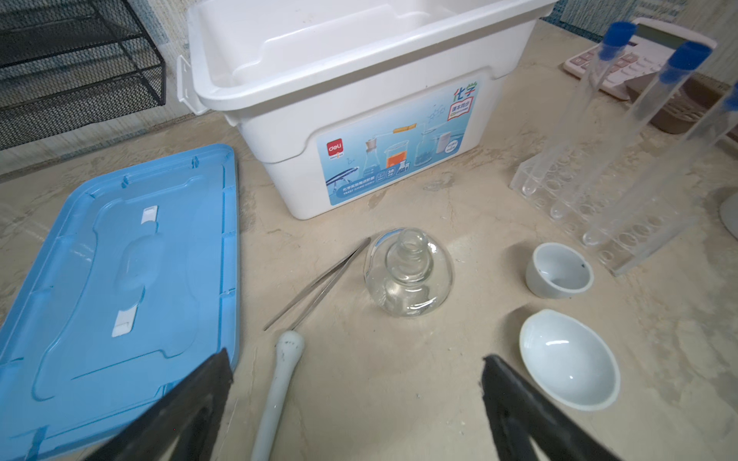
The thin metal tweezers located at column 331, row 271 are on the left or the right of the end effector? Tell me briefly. My answer: left.
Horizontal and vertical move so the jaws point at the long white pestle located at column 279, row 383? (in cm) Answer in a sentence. Move the gripper 6.0 cm left and 12.0 cm down.
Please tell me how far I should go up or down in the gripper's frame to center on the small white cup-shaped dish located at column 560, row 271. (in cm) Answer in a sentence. The up/down move of the end effector in its own frame that lines it up with the small white cup-shaped dish located at column 560, row 271 is 6.0 cm down.
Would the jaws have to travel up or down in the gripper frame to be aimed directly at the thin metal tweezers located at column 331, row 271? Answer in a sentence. To aim directly at the thin metal tweezers located at column 331, row 271, the end effector must shift, in its own frame, down.
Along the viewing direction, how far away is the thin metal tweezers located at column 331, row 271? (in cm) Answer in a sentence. The depth is 28.1 cm.
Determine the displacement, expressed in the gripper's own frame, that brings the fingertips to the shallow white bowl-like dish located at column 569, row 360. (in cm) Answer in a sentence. Measured from the fingertips in the tool frame, the shallow white bowl-like dish located at column 569, row 360 lies 17.4 cm right, 9.7 cm down and 7.5 cm forward.
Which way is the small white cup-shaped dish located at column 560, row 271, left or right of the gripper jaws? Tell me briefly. Hmm, right.
